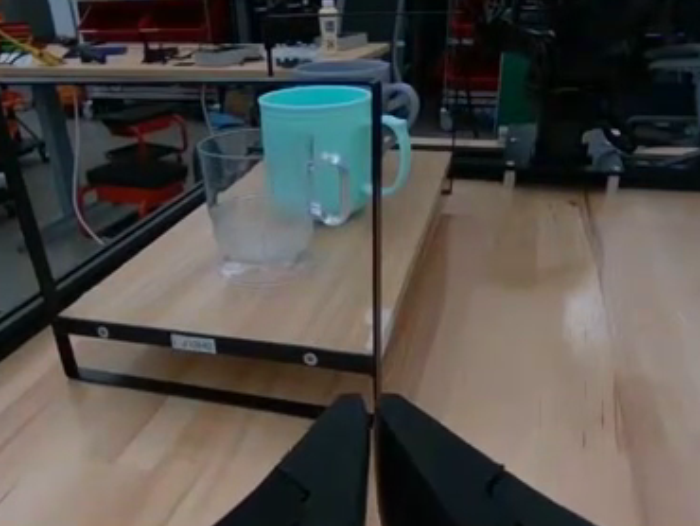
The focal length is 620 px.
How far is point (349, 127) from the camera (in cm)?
43.8
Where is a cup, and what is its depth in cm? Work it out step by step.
Pixel: (263, 222)
Endpoints: (210, 215), (307, 195)
Apparent size = sqrt((307 - 210)**2 + (215 - 195)**2) = 99 px
Physical size ~ 7.2 cm
Depth = focal length * physical size / apparent size = 620 * 7.2 / 99 = 45.1 cm
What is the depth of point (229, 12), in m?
3.51
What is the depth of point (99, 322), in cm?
37.4
